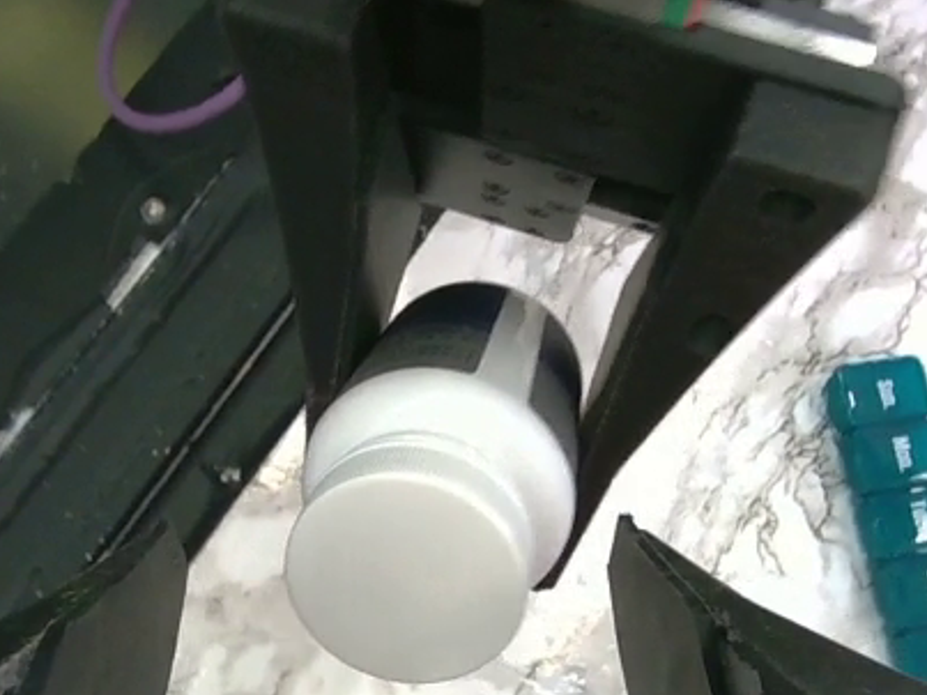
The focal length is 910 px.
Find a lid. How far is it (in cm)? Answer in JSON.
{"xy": [408, 546], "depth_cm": 13.8}
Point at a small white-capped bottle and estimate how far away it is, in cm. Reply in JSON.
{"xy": [442, 456], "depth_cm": 14.1}
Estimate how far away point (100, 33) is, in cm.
44.3
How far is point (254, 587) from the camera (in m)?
0.388
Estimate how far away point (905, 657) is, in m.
0.371
